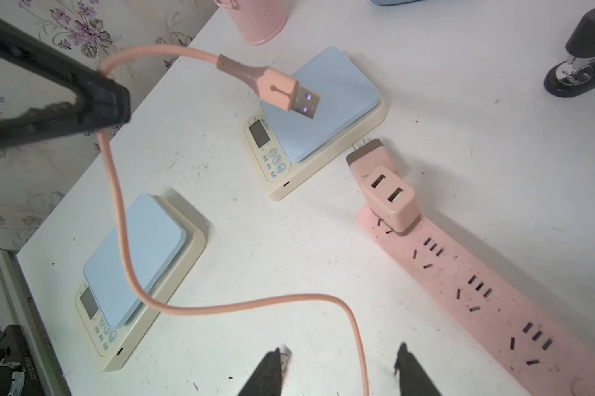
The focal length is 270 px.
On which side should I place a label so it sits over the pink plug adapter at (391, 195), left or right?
right
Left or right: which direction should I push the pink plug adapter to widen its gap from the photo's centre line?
right
